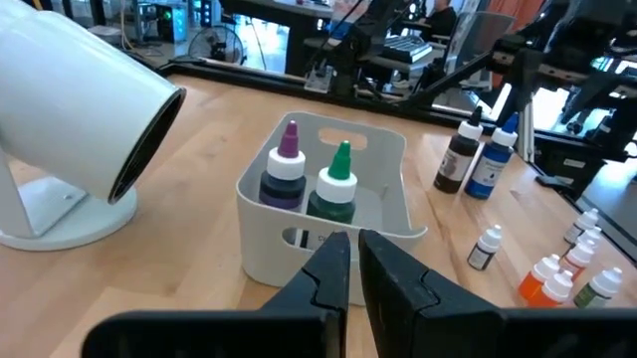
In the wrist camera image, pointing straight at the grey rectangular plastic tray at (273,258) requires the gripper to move down.
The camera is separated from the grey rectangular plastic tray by 9.4 inches.
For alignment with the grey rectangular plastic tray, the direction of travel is left.
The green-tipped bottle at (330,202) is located 4.4 inches from the end effector's fingertips.
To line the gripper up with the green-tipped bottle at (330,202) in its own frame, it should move 0.1 inches to the left and 1.3 inches down.
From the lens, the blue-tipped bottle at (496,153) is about 16.1 inches away.
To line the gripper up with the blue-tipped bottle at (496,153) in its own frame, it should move 8.4 inches to the right and 2.0 inches down.
